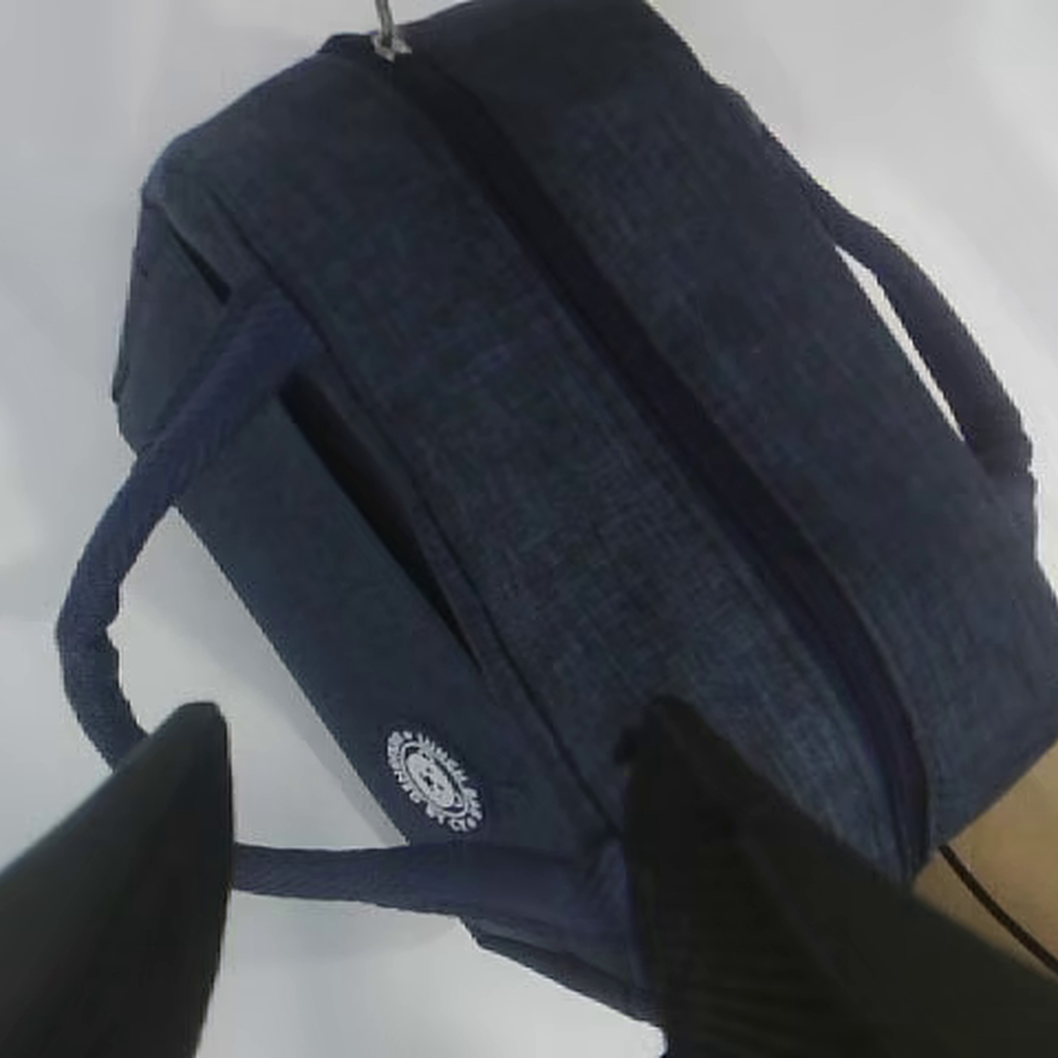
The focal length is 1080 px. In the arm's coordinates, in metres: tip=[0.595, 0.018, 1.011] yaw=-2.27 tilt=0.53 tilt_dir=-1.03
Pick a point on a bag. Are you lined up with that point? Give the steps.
Bag: at (512, 375)
Going straight down, the gripper lands at: (281, 682)
Offset right in the image ≈ 0.026 m
Offset up in the image ≈ 0.061 m
Image right, in the arm's axes = (cos(yaw), sin(yaw)) = (cos(-2.27), sin(-2.27)) = (-0.644, -0.765)
Image up, in the arm's axes = (-sin(yaw), cos(yaw)) = (0.765, -0.644)
Move = offset right × image right + offset up × image up = 0.026 × (-0.644, -0.765) + 0.061 × (0.765, -0.644) = (0.030, -0.059) m
Goal = tip + move = (0.595, 0.018) + (0.030, -0.059) = (0.625, -0.041) m
Length of the move = √(0.030² + (-0.059)²) = 0.066 m
Lined up (within 0.02 m)? 0.066 ≥ 0.02, so no
